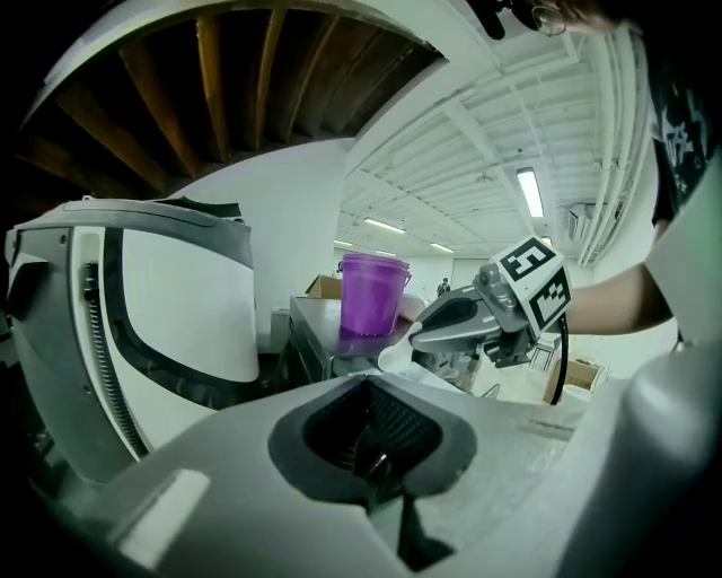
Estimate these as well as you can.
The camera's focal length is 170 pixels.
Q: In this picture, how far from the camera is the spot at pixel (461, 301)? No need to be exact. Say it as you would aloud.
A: Twenty centimetres
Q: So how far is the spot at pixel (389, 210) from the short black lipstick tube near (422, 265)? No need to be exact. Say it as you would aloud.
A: Not found
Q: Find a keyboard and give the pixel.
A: Not found
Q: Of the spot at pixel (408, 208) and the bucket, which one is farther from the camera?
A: The spot at pixel (408, 208)
